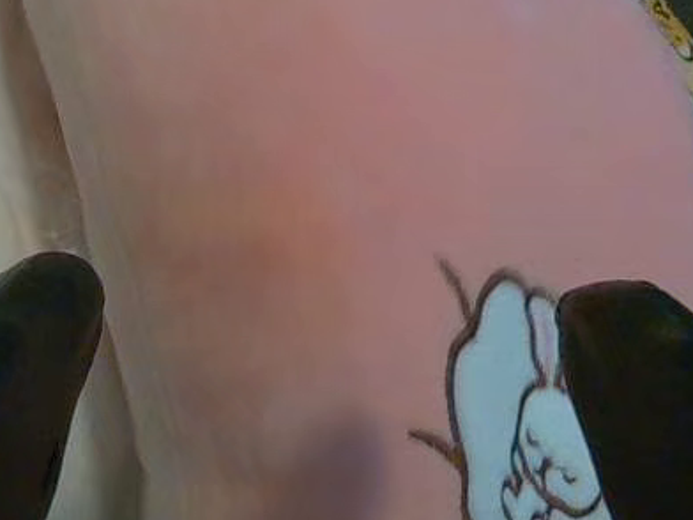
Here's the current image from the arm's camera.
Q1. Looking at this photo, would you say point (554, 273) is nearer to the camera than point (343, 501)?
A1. No.

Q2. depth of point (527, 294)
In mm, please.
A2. 175 mm.

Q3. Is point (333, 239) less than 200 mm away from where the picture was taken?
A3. Yes.

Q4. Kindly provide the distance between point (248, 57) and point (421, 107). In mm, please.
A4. 42 mm.

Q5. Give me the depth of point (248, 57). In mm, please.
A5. 159 mm.

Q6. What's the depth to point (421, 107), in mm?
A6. 171 mm.

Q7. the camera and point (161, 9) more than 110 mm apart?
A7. Yes.

